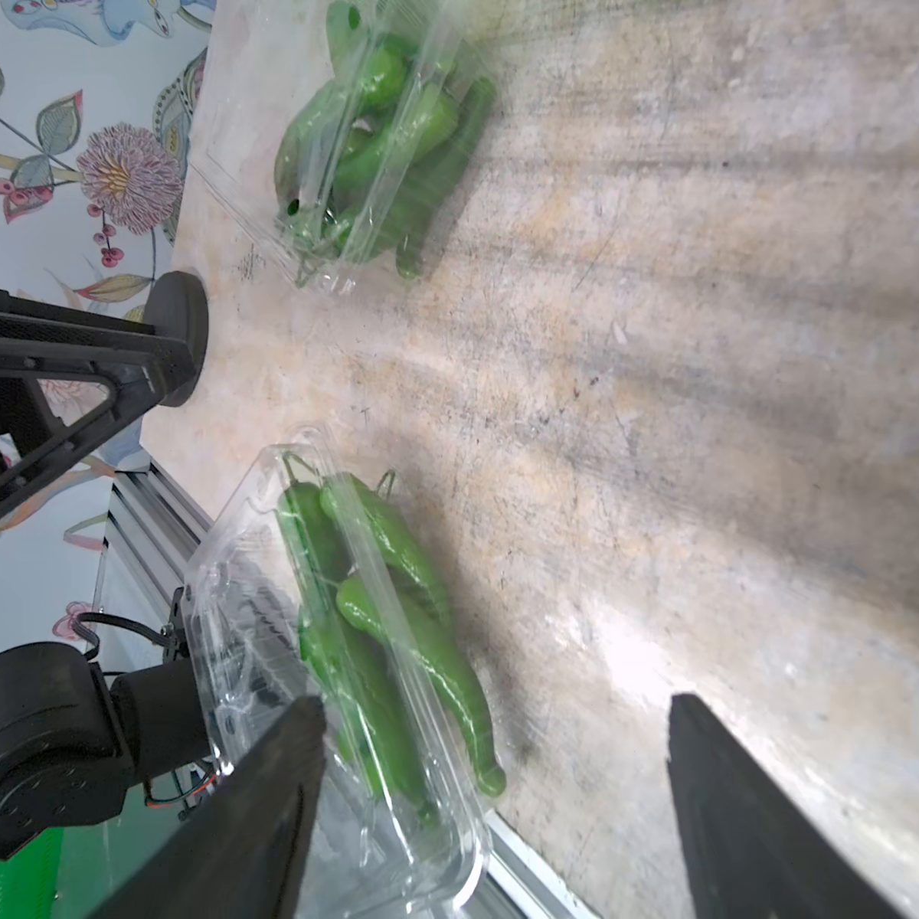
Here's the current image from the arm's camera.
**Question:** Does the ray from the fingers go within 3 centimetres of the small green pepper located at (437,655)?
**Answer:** No

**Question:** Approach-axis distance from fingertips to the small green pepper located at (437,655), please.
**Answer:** 8 centimetres forward.

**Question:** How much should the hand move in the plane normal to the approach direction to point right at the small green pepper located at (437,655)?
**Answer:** 2 centimetres left, 7 centimetres down.

